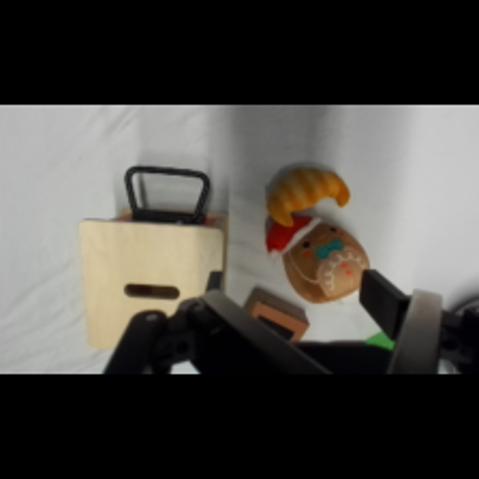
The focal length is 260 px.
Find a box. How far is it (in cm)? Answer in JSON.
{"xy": [150, 281], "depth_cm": 29.0}
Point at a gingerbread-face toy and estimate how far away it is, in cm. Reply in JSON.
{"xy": [326, 264], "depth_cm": 32.2}
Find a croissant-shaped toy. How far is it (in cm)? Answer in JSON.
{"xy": [308, 189], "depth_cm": 33.2}
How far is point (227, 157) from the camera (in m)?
0.358
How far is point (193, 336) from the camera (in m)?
0.103
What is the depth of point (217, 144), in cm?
35.4
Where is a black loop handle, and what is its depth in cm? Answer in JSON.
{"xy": [165, 195], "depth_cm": 37.1}
